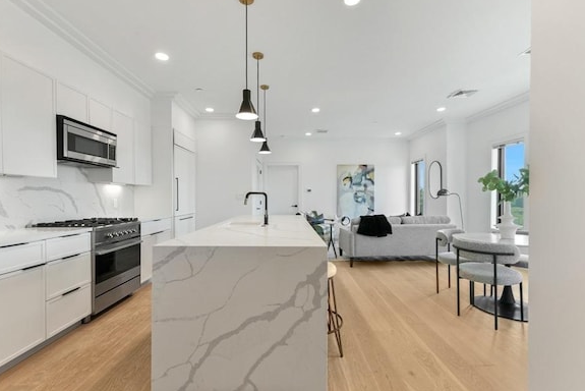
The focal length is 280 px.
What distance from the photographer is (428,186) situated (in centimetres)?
697

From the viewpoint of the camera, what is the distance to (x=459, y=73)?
12.3 feet

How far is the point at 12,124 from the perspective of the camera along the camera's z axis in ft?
6.91

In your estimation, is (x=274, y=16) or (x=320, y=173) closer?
(x=274, y=16)

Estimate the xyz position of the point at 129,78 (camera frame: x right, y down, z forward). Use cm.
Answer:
(-211, -150, 364)

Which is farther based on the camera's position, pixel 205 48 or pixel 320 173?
pixel 320 173

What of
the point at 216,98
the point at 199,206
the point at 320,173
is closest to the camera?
the point at 216,98

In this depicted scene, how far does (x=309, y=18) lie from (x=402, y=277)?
3.39m

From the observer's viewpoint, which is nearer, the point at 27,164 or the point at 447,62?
the point at 27,164

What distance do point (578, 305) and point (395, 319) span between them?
62.1 inches

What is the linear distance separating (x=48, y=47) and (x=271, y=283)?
2.97 meters

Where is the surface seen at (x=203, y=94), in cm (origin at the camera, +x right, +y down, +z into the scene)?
(-135, -153, 428)

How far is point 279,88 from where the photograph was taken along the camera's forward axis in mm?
4116

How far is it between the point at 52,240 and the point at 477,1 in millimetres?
3850

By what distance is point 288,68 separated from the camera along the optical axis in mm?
3493

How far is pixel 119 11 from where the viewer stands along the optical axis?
7.91 ft

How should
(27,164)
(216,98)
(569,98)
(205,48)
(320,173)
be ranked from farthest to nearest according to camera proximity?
(320,173)
(216,98)
(205,48)
(27,164)
(569,98)

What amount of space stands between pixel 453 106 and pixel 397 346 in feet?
15.2

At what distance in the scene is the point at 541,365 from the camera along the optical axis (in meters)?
1.41

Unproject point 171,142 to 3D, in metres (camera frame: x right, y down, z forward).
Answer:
(-1.85, -0.81, 4.27)

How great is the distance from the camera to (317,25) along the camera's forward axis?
2.64 m

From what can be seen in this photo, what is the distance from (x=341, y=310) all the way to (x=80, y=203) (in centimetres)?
308

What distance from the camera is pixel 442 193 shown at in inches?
213
